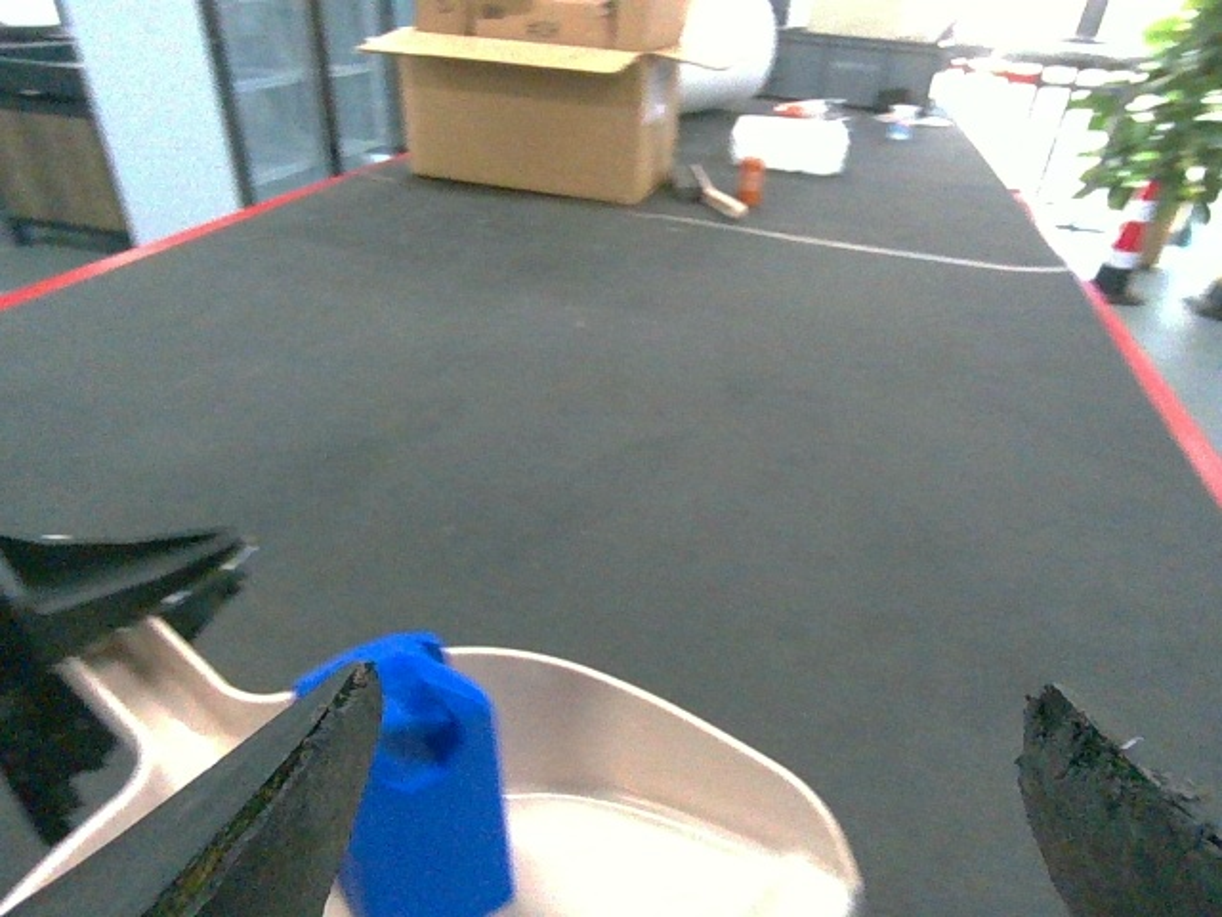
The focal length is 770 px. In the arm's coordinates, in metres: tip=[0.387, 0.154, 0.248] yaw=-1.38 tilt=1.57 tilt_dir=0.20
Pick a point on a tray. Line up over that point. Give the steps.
Tray: at (629, 803)
Where the gripper would land: below the image
Gap right in the image ≈ -0.004 m
Gap up in the image ≈ 0.097 m
Image right, in the arm's axes = (cos(yaw), sin(yaw)) = (cos(-1.38), sin(-1.38)) = (0.190, -0.982)
Image up, in the arm's axes = (-sin(yaw), cos(yaw)) = (0.982, 0.190)
Move = gap right × image right + gap up × image up = -0.004 × (0.190, -0.982) + 0.097 × (0.982, 0.190) = (0.094, 0.022) m
Target = tip + move = (0.387, 0.154) + (0.094, 0.022) = (0.481, 0.176) m
Distance to move = √(0.094² + 0.022²) = 0.097 m
Lined up before moving (within 0.02 m)? 0.097 ≥ 0.02, so no
